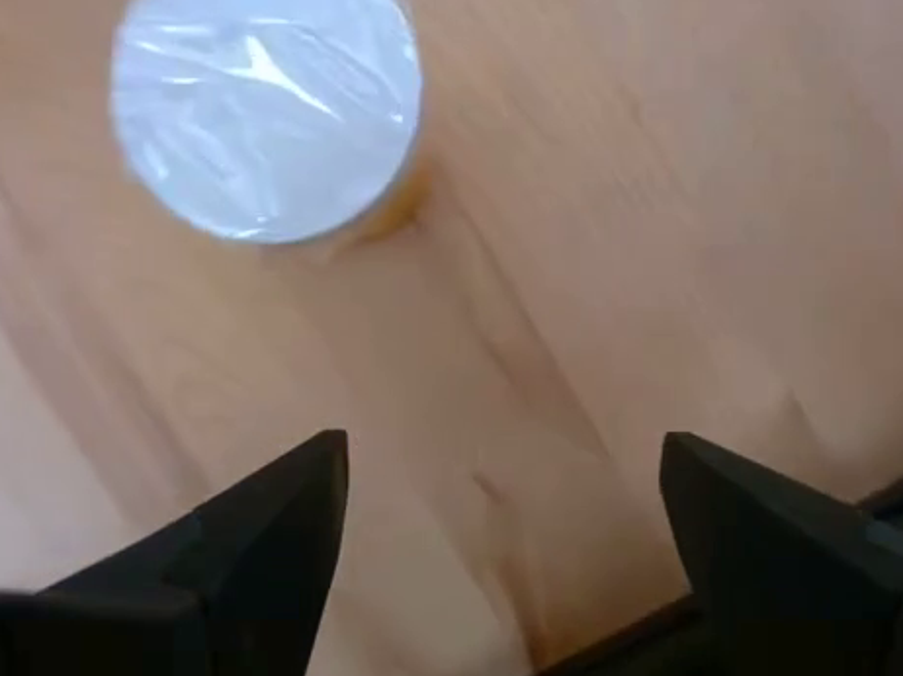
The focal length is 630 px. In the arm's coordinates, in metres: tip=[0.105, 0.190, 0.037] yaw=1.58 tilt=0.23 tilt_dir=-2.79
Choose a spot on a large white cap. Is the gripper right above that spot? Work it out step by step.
Large white cap: at (266, 81)
Where the gripper would land: (510, 389)
Gap right in the picture ≈ -0.035 m
Gap up in the picture ≈ 0.058 m
Picture right, in the arm's axes = (cos(yaw), sin(yaw)) = (cos(1.58), sin(1.58)) = (-0.009, 1.000)
Picture up, in the arm's axes = (-sin(yaw), cos(yaw)) = (-1.000, -0.009)
Move = gap right × picture right + gap up × picture up = -0.035 × (-0.009, 1.000) + 0.058 × (-1.000, -0.009) = (-0.058, -0.036) m
New position = tip + move = (0.105, 0.190) + (-0.058, -0.036) = (0.047, 0.154) m
Distance to move = √((-0.058)² + (-0.036)²) = 0.068 m
Lined up (within 0.02 m)? 0.068 ≥ 0.02, so no
